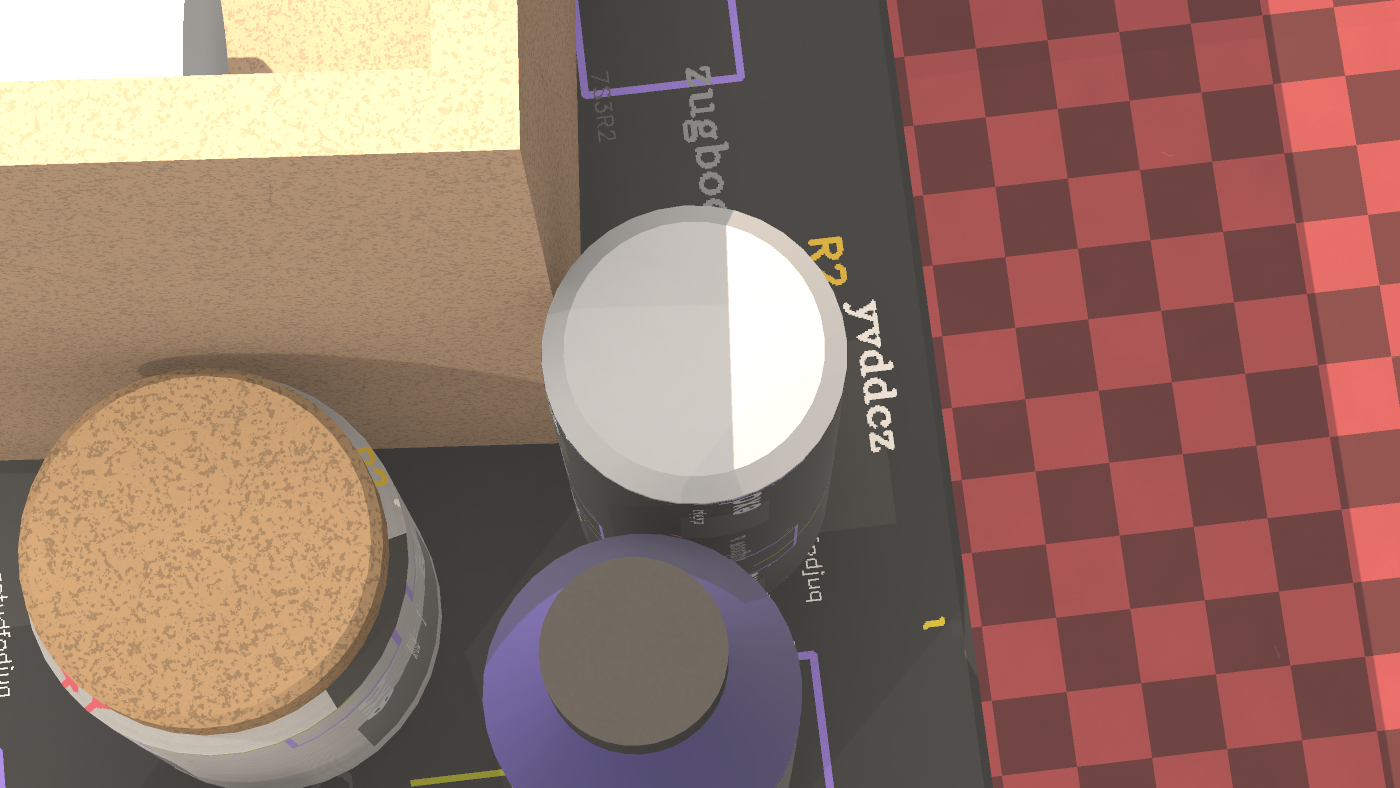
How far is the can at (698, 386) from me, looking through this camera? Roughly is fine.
Depth: 574 mm.
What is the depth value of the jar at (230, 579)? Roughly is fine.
603 mm.
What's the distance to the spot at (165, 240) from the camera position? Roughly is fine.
538 mm from the camera.
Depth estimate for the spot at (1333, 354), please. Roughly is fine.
I'd say 1568 mm.
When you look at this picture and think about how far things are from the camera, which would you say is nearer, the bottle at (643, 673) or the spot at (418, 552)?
The bottle at (643, 673) sits closer.
